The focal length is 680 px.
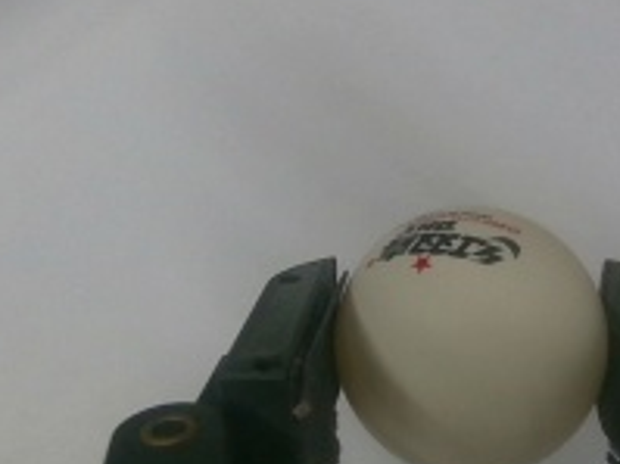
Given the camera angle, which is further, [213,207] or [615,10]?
[615,10]

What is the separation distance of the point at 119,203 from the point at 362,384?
17.4 cm

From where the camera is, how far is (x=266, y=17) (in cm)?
27.3

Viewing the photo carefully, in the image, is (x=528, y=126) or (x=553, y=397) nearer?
(x=553, y=397)

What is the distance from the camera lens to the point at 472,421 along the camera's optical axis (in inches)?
3.03

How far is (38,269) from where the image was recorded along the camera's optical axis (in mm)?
235

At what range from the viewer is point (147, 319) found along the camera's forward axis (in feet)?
0.73

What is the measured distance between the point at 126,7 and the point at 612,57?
189mm

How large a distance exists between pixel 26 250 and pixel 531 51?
7.62 inches

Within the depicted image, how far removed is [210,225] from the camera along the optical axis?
0.773 feet

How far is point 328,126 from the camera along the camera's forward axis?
0.815 ft

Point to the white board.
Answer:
(54, 219)

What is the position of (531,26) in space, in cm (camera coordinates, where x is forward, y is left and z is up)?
(26.0, -8.6, 8.0)

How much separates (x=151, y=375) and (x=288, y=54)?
128mm

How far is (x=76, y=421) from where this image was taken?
211mm

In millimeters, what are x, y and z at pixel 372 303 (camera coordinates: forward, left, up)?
(84, -8, -9)

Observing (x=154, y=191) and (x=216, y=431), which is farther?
(x=154, y=191)

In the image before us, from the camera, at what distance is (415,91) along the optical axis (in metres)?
0.25
